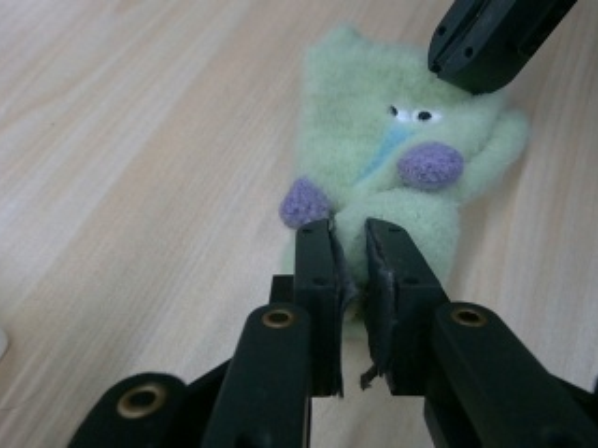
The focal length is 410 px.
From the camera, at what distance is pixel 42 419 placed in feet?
0.41

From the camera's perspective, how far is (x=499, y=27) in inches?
3.81

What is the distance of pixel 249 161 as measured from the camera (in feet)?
0.52

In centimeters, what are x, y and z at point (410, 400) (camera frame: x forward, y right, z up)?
(11.4, 3.2, -5.1)

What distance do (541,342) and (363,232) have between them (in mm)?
70

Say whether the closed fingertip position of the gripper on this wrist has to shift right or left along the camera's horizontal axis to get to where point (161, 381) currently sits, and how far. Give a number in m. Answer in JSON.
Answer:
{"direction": "left", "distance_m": 0.034}

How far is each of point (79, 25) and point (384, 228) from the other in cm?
20.3

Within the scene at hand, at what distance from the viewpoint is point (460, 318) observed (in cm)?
6.3

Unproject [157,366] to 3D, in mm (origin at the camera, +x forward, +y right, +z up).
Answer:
(129, -44, -45)

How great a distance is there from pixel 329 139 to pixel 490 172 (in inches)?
1.97

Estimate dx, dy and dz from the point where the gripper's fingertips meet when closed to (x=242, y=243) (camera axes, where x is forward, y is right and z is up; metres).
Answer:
(0.030, -0.034, 0.001)

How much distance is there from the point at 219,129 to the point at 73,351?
0.10 m

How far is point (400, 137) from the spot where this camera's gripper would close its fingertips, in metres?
0.04

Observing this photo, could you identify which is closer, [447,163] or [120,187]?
[447,163]

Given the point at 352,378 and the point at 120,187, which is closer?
the point at 352,378

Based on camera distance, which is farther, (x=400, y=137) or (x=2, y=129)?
(x=2, y=129)

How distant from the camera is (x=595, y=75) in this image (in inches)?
6.13

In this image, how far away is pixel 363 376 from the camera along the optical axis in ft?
0.37

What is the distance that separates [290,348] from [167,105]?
0.482 ft

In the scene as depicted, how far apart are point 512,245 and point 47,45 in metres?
0.23

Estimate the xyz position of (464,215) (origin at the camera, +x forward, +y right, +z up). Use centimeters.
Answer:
(13.8, 5.7, 0.3)

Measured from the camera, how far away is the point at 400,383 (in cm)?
7.1

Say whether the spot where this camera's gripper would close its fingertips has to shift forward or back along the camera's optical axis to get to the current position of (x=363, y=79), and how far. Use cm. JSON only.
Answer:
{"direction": "forward", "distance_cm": 1.9}

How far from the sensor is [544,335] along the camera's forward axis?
0.387 feet

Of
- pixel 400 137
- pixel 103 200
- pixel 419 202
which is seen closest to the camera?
pixel 419 202

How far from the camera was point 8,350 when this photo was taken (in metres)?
0.14

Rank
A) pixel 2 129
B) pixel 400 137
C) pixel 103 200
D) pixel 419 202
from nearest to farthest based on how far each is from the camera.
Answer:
pixel 419 202
pixel 400 137
pixel 103 200
pixel 2 129
